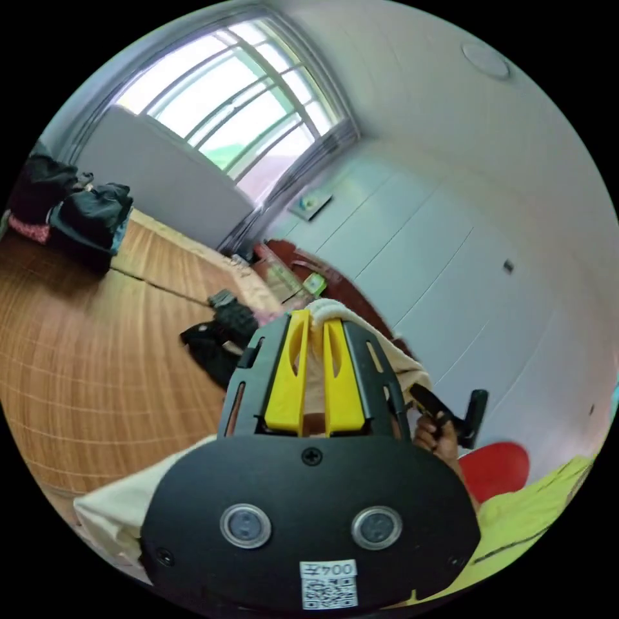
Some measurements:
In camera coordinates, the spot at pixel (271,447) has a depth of 0.048 metres.
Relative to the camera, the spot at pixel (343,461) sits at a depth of 0.044 metres.
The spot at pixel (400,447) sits 0.047 metres from the camera.
